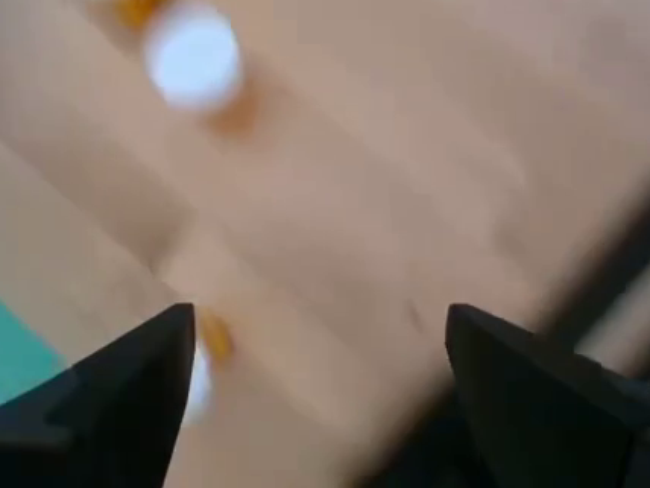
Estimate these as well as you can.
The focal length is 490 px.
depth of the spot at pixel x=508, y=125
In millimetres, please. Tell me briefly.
Somewhere near 300 millimeters.

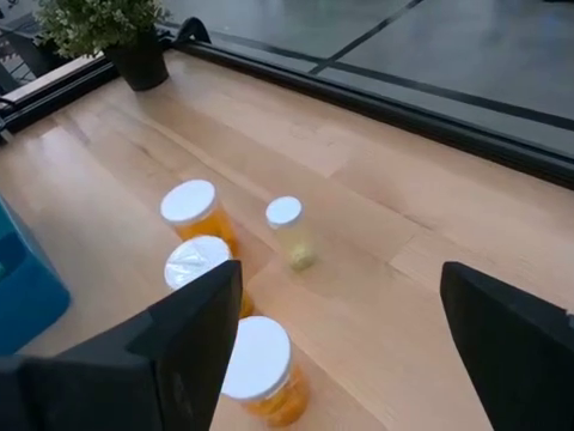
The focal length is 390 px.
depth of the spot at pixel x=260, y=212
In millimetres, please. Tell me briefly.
Somewhere near 396 millimeters.

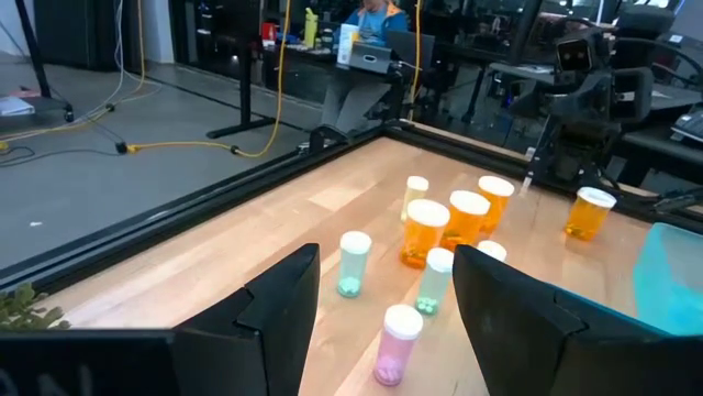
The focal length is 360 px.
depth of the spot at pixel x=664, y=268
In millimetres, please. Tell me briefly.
Somewhere near 355 millimeters.

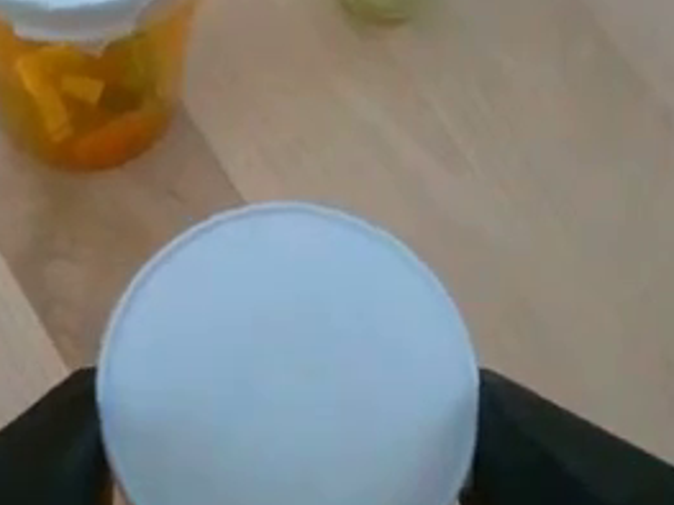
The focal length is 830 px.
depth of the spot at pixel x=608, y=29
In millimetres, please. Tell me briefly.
Somewhere near 218 millimeters.

